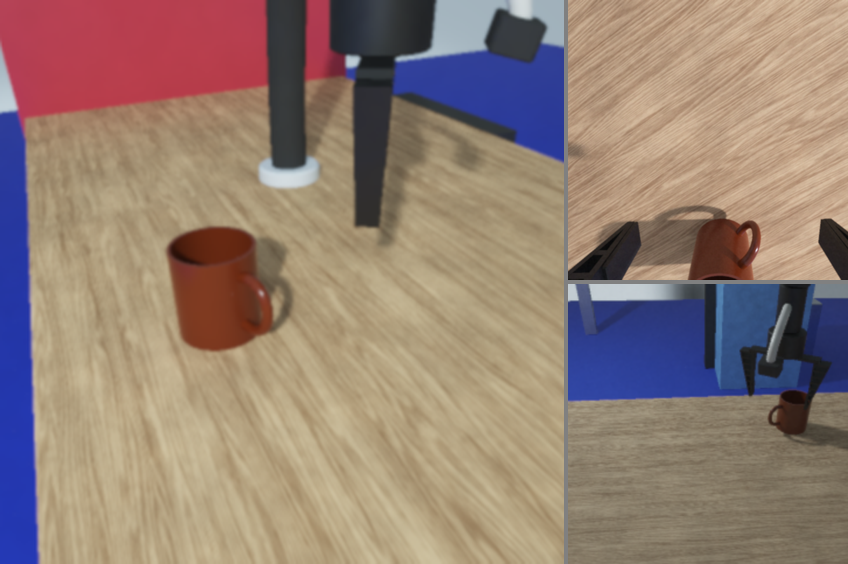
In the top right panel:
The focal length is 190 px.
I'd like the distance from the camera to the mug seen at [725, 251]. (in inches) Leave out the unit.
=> 8.7
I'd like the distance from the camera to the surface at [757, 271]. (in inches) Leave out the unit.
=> 11.6
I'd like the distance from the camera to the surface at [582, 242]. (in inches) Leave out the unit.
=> 12.2
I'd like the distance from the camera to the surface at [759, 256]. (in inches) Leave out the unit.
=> 11.3
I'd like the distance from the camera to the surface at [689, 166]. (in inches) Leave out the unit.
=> 10.2
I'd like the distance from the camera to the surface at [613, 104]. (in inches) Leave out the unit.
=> 9.7
